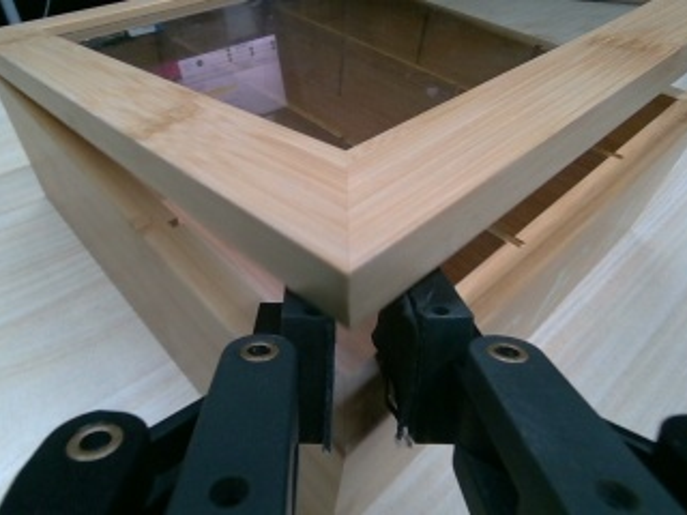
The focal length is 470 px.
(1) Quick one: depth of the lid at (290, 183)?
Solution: 8.5 centimetres
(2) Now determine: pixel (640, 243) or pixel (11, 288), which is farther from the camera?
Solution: pixel (640, 243)
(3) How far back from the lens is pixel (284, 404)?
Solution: 5.8 centimetres
